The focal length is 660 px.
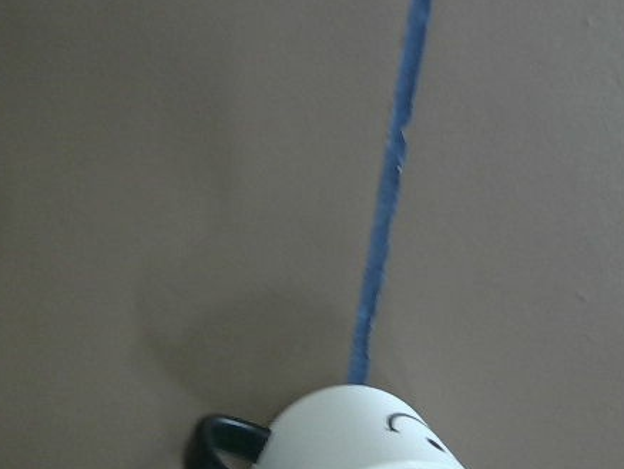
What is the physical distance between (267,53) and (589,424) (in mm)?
239

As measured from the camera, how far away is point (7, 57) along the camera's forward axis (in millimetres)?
259

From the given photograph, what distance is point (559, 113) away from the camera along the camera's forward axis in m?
0.30

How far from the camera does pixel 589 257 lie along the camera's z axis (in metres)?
0.32

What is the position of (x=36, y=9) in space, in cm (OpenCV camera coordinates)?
(-10.6, -8.7, 25.9)

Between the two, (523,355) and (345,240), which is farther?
(523,355)

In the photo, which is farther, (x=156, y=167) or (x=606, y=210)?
(x=606, y=210)

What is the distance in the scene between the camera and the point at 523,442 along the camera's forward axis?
1.065 feet

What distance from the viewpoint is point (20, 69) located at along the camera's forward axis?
261 millimetres

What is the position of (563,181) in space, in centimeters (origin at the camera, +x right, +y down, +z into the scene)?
(11.8, -2.5, 30.8)

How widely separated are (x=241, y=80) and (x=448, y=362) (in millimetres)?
159

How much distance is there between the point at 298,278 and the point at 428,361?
0.244 ft

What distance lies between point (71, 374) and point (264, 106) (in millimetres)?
139

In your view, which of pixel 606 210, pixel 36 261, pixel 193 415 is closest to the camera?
pixel 36 261

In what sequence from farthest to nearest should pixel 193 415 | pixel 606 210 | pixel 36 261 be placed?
pixel 606 210, pixel 193 415, pixel 36 261

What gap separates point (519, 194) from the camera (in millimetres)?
305

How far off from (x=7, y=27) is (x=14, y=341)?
0.409 ft

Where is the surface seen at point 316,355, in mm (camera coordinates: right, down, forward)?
(2, 55, 299)

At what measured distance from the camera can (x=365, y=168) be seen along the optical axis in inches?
11.45

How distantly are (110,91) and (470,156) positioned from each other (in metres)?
0.16

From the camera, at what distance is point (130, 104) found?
270 mm

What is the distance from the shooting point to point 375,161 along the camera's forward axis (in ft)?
0.95

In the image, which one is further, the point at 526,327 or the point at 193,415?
the point at 526,327
